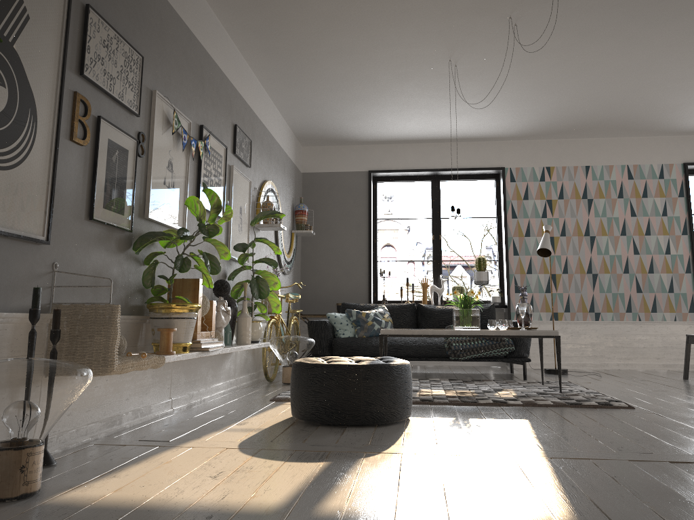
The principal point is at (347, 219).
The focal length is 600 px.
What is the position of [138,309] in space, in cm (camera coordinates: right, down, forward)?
(-119, 51, 342)

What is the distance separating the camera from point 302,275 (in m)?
8.13

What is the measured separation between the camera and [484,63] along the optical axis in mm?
5697

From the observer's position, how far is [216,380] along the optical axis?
4721mm

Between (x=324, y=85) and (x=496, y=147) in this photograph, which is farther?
(x=496, y=147)

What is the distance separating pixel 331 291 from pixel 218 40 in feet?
13.4

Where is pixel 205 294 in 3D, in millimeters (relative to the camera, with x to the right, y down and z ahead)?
(-1064, 566, 4514)

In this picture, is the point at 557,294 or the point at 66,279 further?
the point at 557,294

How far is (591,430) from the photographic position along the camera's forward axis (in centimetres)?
322

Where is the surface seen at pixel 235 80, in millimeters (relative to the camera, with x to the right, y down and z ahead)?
(-994, -1239, 5347)

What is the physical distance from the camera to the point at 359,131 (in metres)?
7.76

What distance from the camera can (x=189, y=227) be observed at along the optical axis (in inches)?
166

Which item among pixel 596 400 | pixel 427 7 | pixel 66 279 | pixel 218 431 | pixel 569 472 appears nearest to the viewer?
pixel 569 472

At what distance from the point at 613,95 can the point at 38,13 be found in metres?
5.77

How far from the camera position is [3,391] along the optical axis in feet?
5.97

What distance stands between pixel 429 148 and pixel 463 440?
18.7 feet

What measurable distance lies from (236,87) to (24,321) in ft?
11.1

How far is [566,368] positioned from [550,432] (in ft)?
13.0

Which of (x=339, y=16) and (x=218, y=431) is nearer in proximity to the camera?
(x=218, y=431)

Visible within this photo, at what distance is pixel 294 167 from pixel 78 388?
6045mm

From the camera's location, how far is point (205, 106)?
4558 millimetres

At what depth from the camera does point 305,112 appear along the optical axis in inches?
277

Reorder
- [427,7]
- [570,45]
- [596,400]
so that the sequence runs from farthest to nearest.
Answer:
[570,45], [427,7], [596,400]
